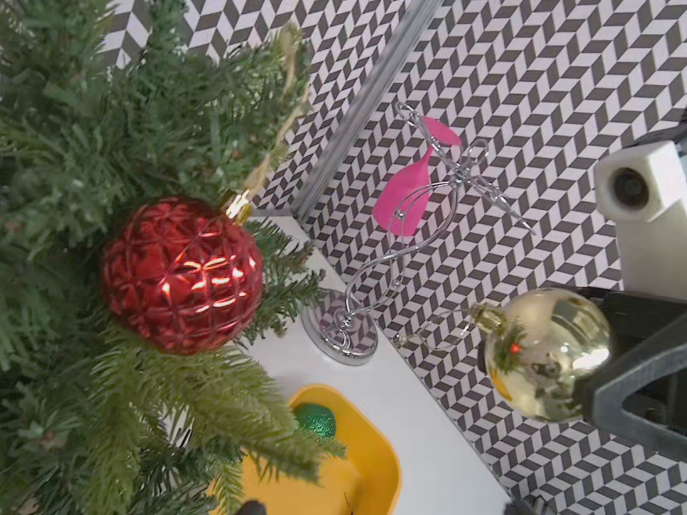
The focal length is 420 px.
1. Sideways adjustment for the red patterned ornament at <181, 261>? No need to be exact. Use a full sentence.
In the left-right direction, the red patterned ornament at <181, 261> is displaced from the claw by 6cm to the left.
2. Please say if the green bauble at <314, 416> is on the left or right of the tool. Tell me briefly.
The green bauble at <314, 416> lies to the gripper's left.
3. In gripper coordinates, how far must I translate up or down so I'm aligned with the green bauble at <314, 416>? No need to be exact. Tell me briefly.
It's 28cm down.
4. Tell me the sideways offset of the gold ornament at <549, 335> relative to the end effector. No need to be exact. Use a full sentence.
Taken left-right from the claw, the gold ornament at <549, 335> is located 8cm to the right.
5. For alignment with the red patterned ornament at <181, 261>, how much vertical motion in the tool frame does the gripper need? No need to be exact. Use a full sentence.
Measured in the wrist cam image, the red patterned ornament at <181, 261>'s vertical distance from the end effector's aim line is 3cm up.
